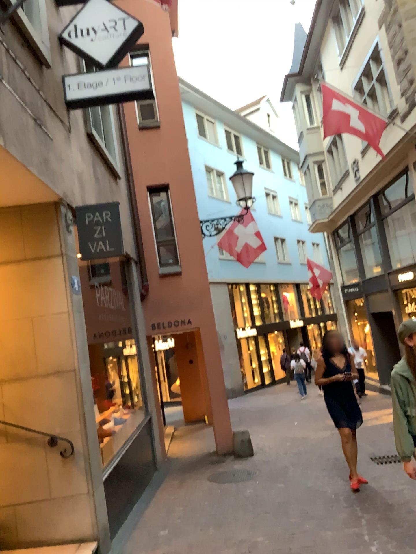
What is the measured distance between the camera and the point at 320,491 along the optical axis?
15.6 ft

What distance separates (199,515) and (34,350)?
2.34 metres

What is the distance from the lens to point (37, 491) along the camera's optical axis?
380 centimetres

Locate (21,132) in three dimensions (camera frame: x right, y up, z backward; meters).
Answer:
(-1.29, 0.97, -3.23)

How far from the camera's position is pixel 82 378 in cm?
395

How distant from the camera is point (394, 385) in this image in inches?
120

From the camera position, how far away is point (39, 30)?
3.95 meters

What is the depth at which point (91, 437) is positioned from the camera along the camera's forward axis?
389cm

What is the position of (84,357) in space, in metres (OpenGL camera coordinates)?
(-1.08, -0.76, -4.08)

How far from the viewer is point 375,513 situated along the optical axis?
161 inches

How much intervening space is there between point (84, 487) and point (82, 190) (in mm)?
2631

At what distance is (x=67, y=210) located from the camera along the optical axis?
418 centimetres

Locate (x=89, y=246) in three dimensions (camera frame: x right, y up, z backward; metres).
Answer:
(-1.08, 0.22, -4.23)

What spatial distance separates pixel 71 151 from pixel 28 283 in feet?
4.41

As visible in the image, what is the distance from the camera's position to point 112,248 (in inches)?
166

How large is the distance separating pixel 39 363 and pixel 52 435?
601 mm
